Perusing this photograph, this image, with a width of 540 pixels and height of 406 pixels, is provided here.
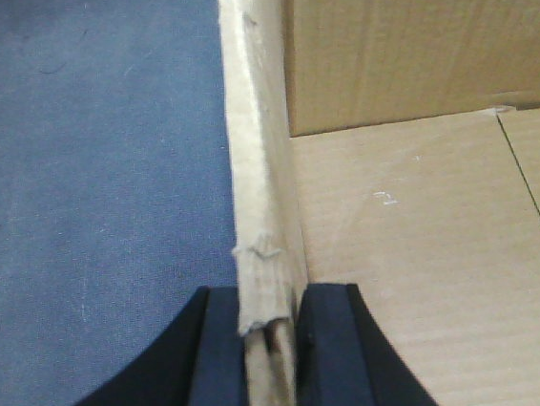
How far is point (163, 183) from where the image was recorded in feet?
1.580

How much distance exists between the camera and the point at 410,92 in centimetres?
29.6

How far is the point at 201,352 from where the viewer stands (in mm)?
84

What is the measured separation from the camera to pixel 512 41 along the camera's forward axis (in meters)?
0.259

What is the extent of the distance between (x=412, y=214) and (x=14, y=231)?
395 mm

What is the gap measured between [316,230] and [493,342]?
4.52 inches

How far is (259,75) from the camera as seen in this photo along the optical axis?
0.366 feet

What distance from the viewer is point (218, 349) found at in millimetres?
85

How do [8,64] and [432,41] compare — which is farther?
[8,64]

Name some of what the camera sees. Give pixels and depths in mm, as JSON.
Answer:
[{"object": "dark grey woven conveyor belt", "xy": [98, 192], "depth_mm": 496}]

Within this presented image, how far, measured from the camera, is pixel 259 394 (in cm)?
8.0

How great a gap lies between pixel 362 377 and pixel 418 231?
229 millimetres

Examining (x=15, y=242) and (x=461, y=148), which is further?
(x=15, y=242)

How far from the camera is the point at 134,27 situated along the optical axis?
2.035 feet

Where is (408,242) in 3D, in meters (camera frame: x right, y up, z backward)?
(0.084, -0.024, -0.290)

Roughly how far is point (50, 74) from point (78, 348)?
357mm

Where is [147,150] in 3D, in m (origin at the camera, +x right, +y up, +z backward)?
(-0.133, 0.057, -0.511)
